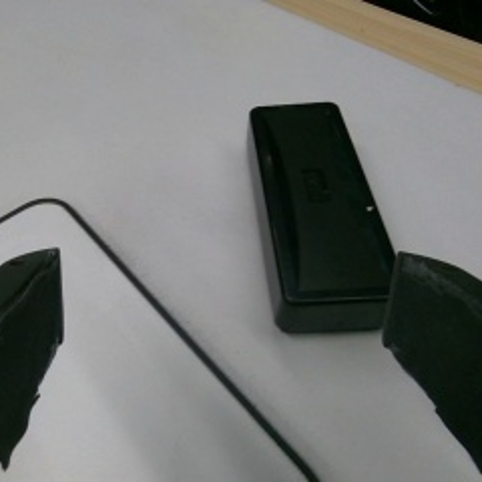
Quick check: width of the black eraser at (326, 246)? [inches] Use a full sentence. The width of the black eraser at (326, 246) is 2.1 inches.
